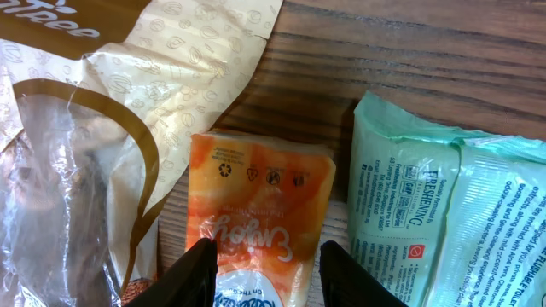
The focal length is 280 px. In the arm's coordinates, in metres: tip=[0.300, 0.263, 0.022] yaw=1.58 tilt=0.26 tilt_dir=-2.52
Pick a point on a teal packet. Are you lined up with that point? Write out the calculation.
Teal packet: at (448, 184)
Where the gripper would land: (270, 252)
Gap right in the picture ≈ 0.053 m
Gap up in the picture ≈ 0.028 m
Picture right, in the arm's axes = (cos(yaw), sin(yaw)) = (cos(1.58), sin(1.58)) = (-0.009, 1.000)
Picture up, in the arm's axes = (-sin(yaw), cos(yaw)) = (-1.000, -0.009)
Move = gap right * picture right + gap up * picture up = 0.053 * (-0.009, 1.000) + 0.028 * (-1.000, -0.009) = (-0.028, 0.053) m
New position = tip + move = (0.300, 0.263) + (-0.028, 0.053) = (0.272, 0.316) m
Length of the move = sqrt((-0.028)^2 + 0.053^2) = 0.060 m
Lined up (within 0.02 m)? 0.060 >= 0.02, so no
